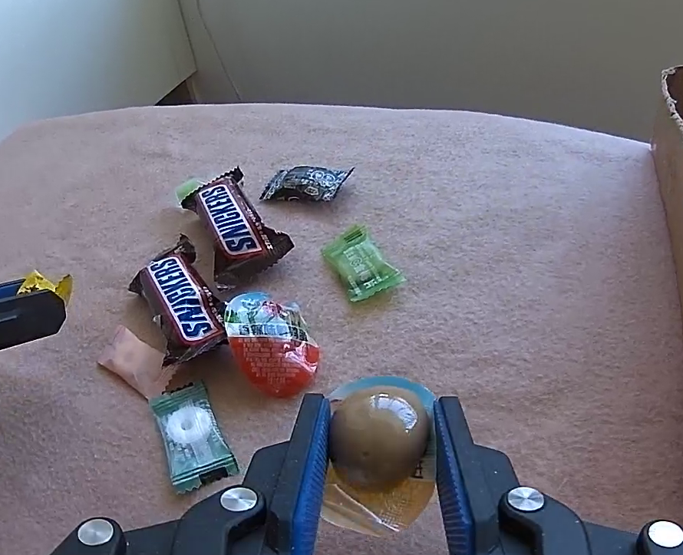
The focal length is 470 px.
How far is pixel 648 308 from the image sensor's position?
17.8 cm

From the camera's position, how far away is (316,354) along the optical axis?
19.1 cm

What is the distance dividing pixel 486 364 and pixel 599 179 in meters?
0.144

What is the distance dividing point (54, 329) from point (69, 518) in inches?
3.07

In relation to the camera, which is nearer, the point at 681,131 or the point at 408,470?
the point at 408,470

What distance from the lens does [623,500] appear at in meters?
0.128

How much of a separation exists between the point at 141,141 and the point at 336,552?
333mm

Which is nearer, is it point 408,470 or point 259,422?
point 408,470

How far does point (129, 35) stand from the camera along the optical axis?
63.3 centimetres

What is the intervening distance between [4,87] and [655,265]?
680mm

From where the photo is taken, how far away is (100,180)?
32.3 cm

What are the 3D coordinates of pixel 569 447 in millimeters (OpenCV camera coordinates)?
(80, 60, 146)

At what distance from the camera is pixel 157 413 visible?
179 millimetres

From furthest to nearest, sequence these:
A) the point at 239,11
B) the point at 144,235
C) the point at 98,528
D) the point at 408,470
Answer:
the point at 239,11 → the point at 144,235 → the point at 408,470 → the point at 98,528

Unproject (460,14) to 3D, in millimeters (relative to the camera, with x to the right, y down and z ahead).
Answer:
(159, -367, 573)

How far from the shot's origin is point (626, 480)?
0.433 ft

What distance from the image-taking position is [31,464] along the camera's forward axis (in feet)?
0.554

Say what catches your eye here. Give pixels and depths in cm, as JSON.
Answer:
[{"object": "small black packet", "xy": [306, 182], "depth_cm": 25.9}, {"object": "green wrapper", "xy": [189, 437], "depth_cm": 16.9}, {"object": "pink sachet", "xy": [131, 360], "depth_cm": 20.1}, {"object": "green candy", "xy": [361, 265], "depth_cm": 21.5}, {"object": "red egg-shaped treat", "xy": [273, 345], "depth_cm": 18.1}, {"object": "brown jelly cup", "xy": [379, 437], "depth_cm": 10.7}]
